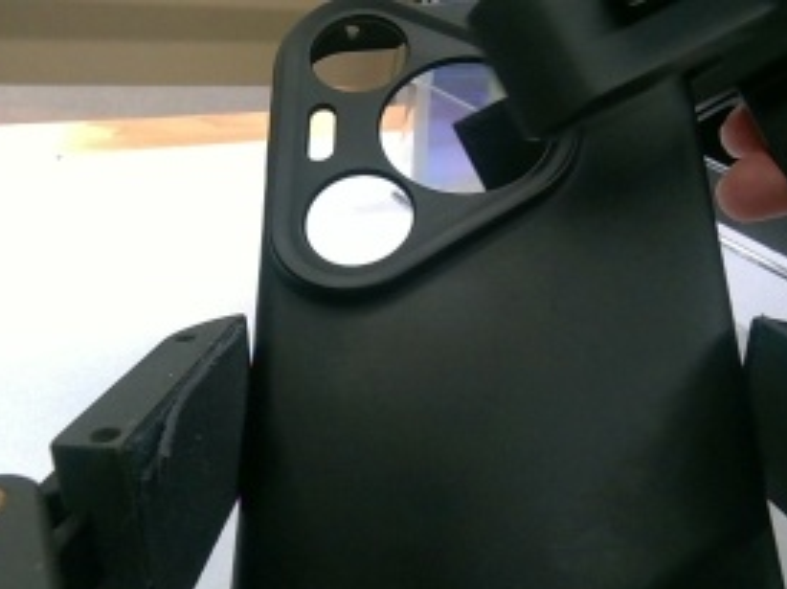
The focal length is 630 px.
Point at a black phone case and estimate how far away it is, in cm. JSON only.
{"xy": [504, 535], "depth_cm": 7.9}
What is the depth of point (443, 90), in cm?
35.6
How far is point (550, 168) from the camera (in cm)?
9.4
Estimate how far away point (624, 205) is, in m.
0.093
